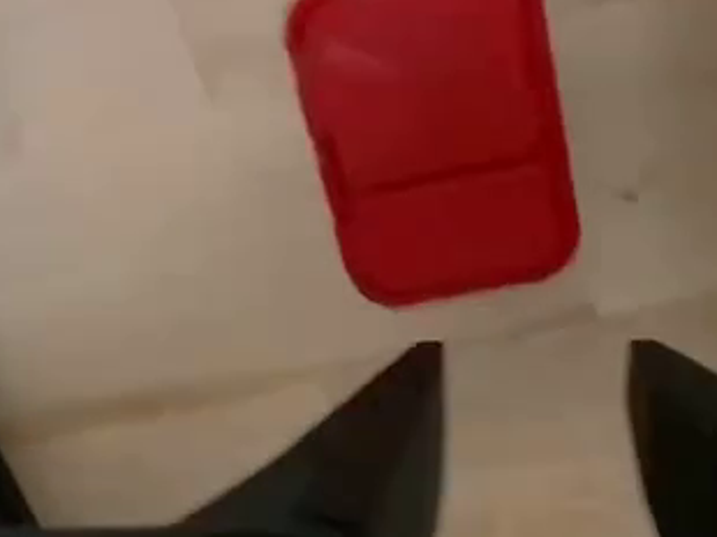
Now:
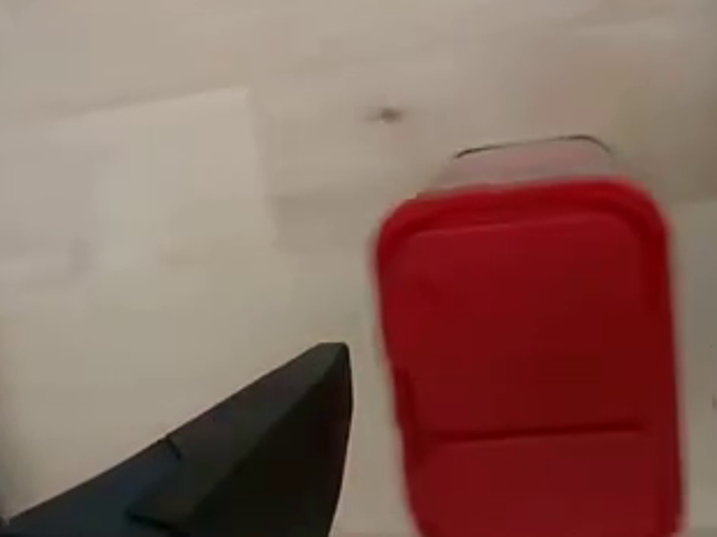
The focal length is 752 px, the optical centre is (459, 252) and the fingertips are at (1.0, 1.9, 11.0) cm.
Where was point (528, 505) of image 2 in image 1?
[446, 242]
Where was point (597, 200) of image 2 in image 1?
out of view
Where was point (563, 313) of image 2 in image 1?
[457, 62]
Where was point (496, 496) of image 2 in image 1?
[418, 237]
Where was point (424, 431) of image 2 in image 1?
[350, 188]
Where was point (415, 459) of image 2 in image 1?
[345, 218]
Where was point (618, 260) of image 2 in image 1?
[501, 4]
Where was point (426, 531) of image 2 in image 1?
[362, 282]
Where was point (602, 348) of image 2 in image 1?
[494, 90]
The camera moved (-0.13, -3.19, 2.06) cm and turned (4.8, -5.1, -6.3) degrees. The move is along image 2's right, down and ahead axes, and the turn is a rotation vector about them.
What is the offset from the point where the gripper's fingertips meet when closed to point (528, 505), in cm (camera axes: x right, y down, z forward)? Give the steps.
Same point in image 1: (446, 242)
Lens distortion: small
Without the rotation = (446, 242) rotated by (-4.8, 5.1, 6.3) degrees = (511, 307)
Disparity in y = 307 - 505 = -198 px
Pixels from centre = 307 - 252 = 55 px
Depth = (focal length · move down - pixels from centre · move ahead) / disparity = (752 · (-3.19) - 55 · 2.06) / (-198) = (-2398.88 - 113.3) / (-198) = -2512.18 / (-198) = 12.7 cm
Right of the camera = (x - centre x) · depth / focal length = (528 - 459) · 12.7 / 752 = 1.2 cm
Down from the camera = (y - centre y) · depth / focal length = (505 - 252) · 12.7 / 752 = 4.3 cm
Offset = (right, down, depth) - fingertips = (1.2, 4.3, 12.7) - (1.0, 1.9, 11.0) = (0.2, 2.4, 1.7) cm
Between the fingers? no
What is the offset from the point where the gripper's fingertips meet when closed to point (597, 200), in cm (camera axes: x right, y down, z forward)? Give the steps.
Same point in image 1: out of view, so can't triangulate
Estimated depth ≈ 11.6 cm
Right of the camera = (x - centre x) · depth / focal length = (597 - 459) · 11.6 / 752 = 2.1 cm
Down from the camera = (y - centre y) · depth / focal length = (200 - 252) · 11.6 / 752 = -0.8 cm
Offset = (right, down, depth) - fingertips = (2.1, -0.8, 11.6) - (1.0, 1.9, 11.0) = (1.1, -2.7, 0.6) cm
Between the fingers? no
